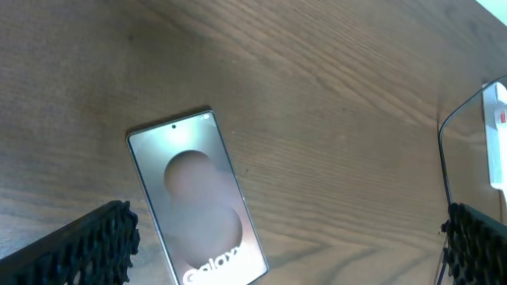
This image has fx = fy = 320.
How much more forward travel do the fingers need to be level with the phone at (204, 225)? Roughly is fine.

Roughly 13 centimeters.

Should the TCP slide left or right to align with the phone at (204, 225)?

For the phone at (204, 225), it's left.

